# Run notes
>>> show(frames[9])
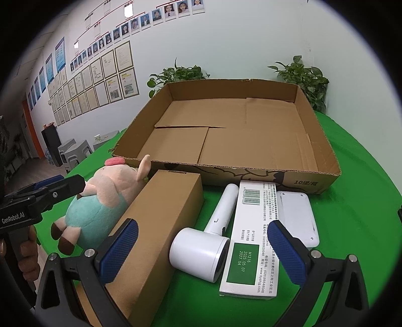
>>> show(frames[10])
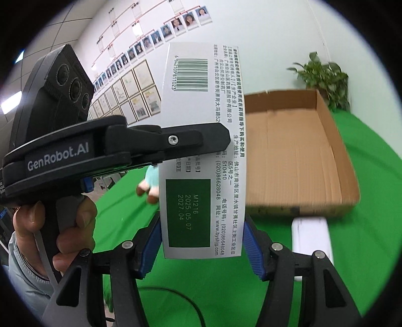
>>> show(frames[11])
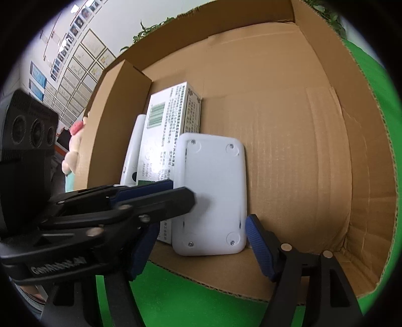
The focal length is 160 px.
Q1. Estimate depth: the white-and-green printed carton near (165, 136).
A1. About 17.3 cm.

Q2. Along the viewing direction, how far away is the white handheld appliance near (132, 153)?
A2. It's about 20.2 cm away.

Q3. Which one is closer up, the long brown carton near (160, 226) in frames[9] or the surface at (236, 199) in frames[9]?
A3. The long brown carton near (160, 226) in frames[9].

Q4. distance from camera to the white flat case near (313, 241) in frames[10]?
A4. I'd estimate 17.3 cm.

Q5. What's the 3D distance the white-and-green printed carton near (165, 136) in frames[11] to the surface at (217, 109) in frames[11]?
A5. Roughly 7.5 cm in a straight line.

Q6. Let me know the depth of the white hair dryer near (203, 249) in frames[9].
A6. 14.6 cm.

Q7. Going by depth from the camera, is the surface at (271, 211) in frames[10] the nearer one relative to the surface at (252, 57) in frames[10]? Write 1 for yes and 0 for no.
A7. 1

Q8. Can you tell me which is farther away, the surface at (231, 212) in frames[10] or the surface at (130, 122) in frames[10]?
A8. The surface at (130, 122) in frames[10], it's more distant.

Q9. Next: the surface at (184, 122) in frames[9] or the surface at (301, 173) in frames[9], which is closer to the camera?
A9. The surface at (301, 173) in frames[9], I think.

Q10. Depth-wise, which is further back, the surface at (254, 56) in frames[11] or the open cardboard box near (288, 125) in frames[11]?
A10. The surface at (254, 56) in frames[11] is the farther one.

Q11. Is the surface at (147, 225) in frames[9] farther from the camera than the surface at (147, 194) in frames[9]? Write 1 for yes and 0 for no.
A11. 0

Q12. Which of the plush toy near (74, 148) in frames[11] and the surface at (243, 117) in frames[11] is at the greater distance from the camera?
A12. I think the plush toy near (74, 148) in frames[11].

